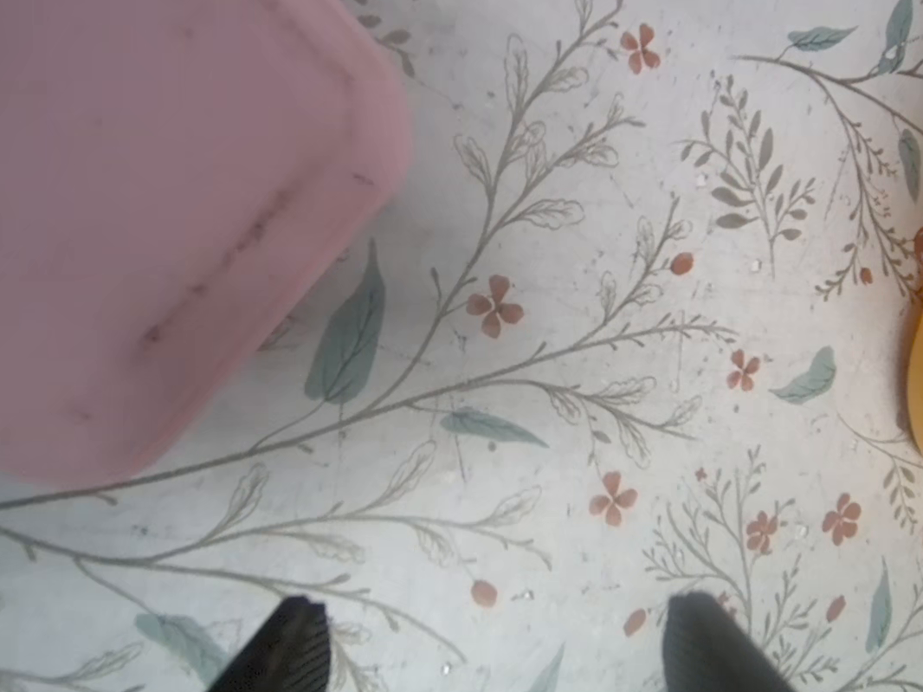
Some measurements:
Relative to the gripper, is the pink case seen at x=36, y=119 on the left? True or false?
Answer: True.
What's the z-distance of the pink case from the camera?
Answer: 0.084 m.
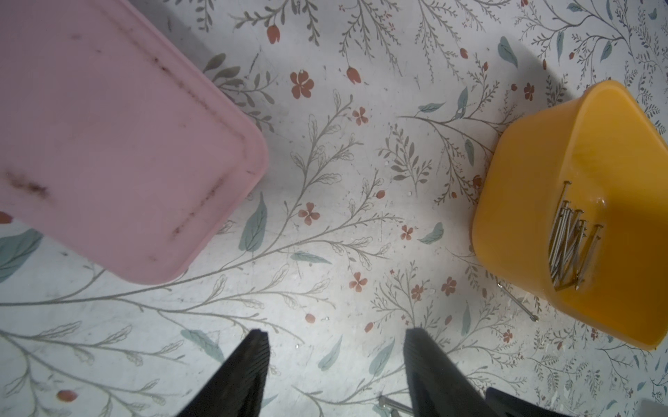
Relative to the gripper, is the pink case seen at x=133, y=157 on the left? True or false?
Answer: True.
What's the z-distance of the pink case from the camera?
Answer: 0.099 m.
